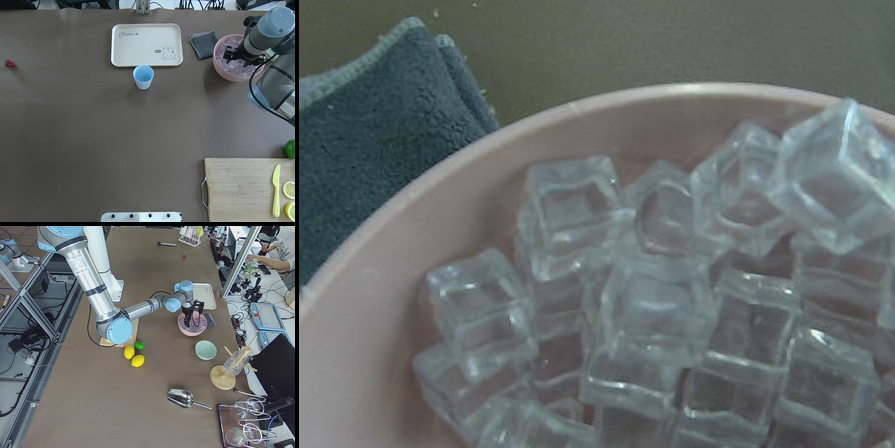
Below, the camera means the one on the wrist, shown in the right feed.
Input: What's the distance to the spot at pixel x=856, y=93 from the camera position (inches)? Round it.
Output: 10in
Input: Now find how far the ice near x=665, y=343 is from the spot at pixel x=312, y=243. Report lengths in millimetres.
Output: 137mm
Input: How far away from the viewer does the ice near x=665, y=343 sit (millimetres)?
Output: 171mm
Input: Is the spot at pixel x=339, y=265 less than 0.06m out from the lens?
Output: no
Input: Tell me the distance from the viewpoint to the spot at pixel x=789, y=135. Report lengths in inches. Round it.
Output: 6in
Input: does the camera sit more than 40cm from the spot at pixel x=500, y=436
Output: no
